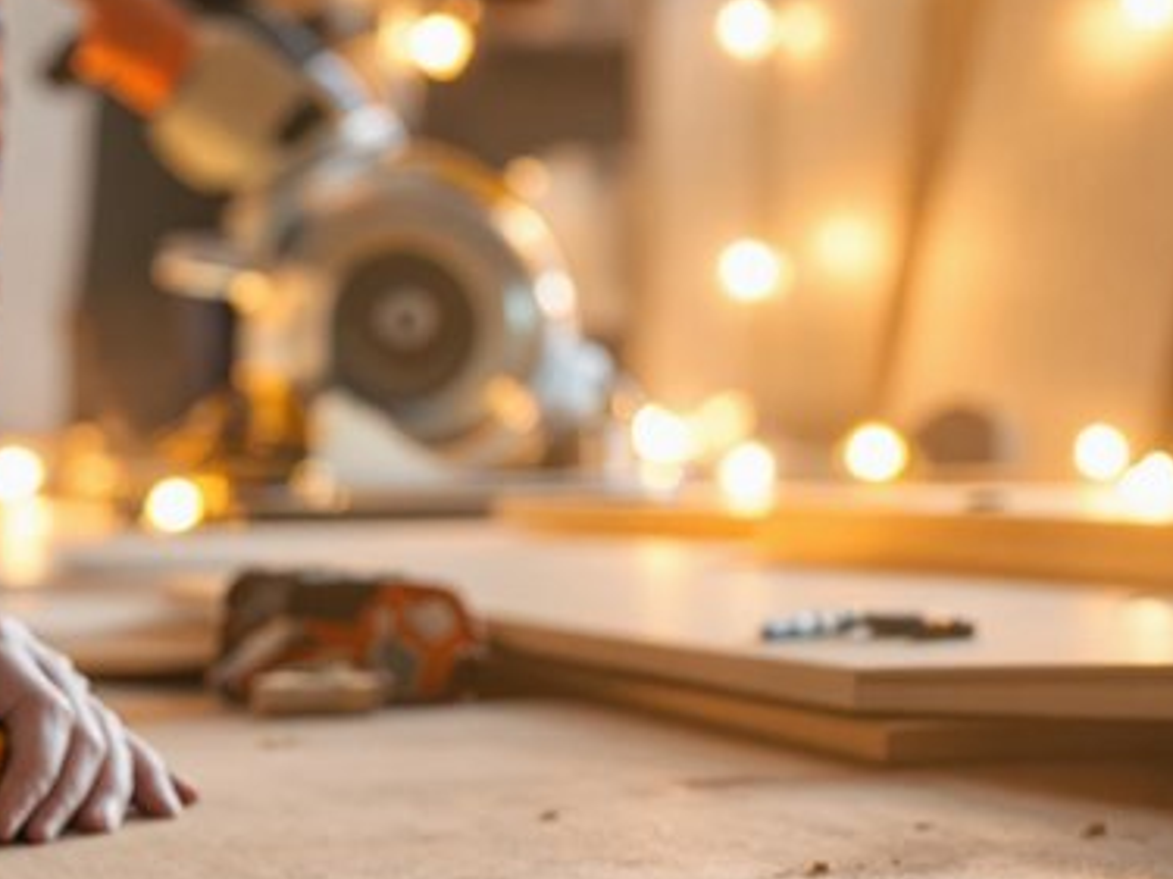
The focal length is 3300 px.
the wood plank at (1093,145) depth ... 3.6 metres
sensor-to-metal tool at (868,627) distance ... 1.8 metres
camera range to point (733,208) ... 4.5 metres
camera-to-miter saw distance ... 3.2 metres
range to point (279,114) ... 3.1 metres
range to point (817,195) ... 4.2 metres
